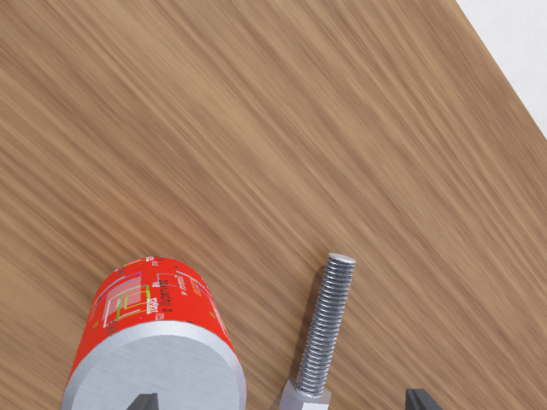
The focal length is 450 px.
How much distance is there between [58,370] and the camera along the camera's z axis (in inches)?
10.83

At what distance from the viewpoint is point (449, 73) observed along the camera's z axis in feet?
1.047

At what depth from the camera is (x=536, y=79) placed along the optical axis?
1.409 m

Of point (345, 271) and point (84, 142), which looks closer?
point (84, 142)

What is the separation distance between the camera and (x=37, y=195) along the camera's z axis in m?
0.258

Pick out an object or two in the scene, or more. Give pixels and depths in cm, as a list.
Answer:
- can (155, 343): 17.7 cm
- bolt (320, 339): 29.5 cm

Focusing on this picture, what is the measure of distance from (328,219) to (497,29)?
52.18 inches

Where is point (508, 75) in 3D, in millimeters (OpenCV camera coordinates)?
(719, -397, 1378)

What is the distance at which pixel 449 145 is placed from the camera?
32.8 cm

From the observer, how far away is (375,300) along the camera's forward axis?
33.0 centimetres

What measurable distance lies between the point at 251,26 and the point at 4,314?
0.740 feet

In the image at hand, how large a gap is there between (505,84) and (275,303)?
0.233m

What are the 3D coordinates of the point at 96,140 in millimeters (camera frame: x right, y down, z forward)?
(-103, -38, 262)

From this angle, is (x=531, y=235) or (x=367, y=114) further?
(x=531, y=235)

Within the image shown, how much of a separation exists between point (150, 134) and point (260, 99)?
0.234ft

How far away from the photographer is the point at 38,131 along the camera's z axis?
0.253 metres

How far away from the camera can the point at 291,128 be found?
0.962ft

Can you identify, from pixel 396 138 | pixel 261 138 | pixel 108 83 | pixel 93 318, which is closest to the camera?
pixel 93 318
